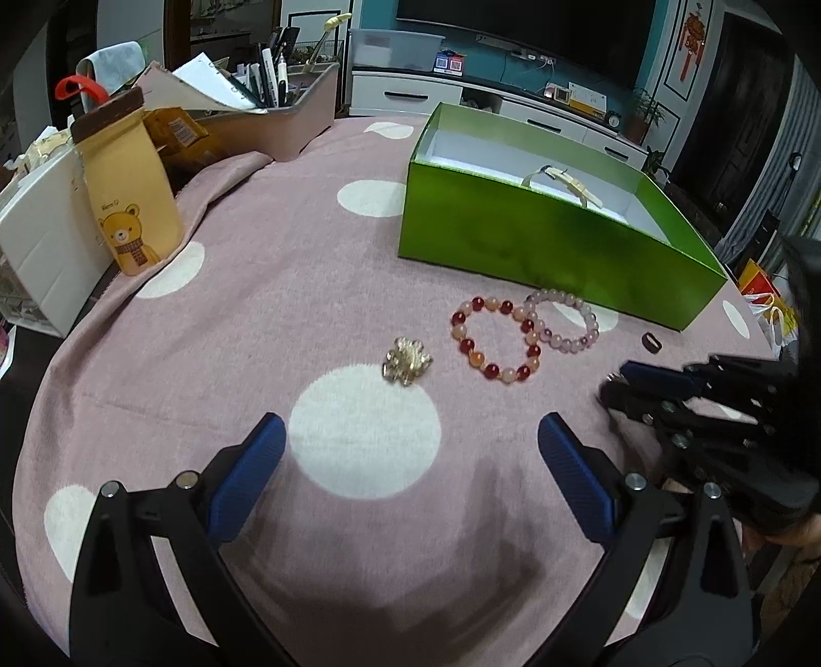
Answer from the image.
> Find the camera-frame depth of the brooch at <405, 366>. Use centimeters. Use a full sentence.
Measured from the camera, the brooch at <405, 366> is 15.6 centimeters away.
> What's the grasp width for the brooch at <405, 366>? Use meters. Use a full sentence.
Side to side, the width of the brooch at <405, 366> is about 0.022 meters.
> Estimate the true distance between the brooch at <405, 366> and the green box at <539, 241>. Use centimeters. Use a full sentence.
The 3D distance between the brooch at <405, 366> and the green box at <539, 241> comes to 11.8 centimeters.
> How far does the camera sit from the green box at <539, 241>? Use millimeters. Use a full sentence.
From the viewpoint of this photo, the green box at <539, 241> is 188 millimeters away.
